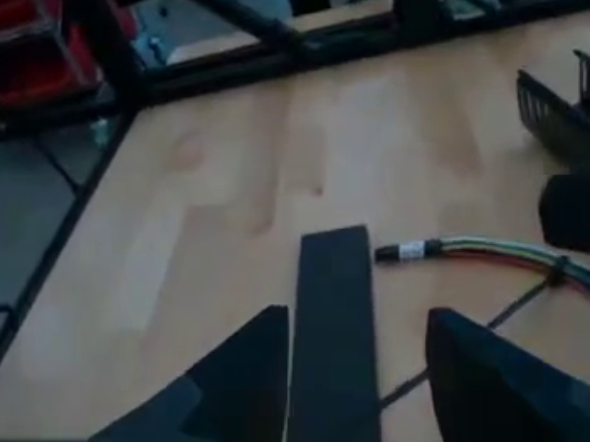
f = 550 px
Input: what is distance of the spot at x=259, y=215 to the camera
Output: 46.4 cm
Input: Which of the spot at x=187, y=283 and the flat black bar seen at x=331, y=320 is at the greater distance from the camera?
Output: the spot at x=187, y=283
Input: How much extra depth does the spot at x=148, y=71 have over the spot at x=155, y=360?
Output: 34.0 cm
Input: What depth does the camera see the spot at x=192, y=189 at?
Output: 52.6 cm
Input: Looking at this photo, is the spot at x=530, y=34 or the spot at x=244, y=215 farther from where the picture was taken?
Output: the spot at x=530, y=34
Input: Report the point-to-point distance between the spot at x=187, y=283 and the flat black bar seen at x=331, y=320.
Output: 13.0 cm
Input: I'm wondering how far the spot at x=155, y=360 is from the spot at x=244, y=215.
Output: 14.9 cm
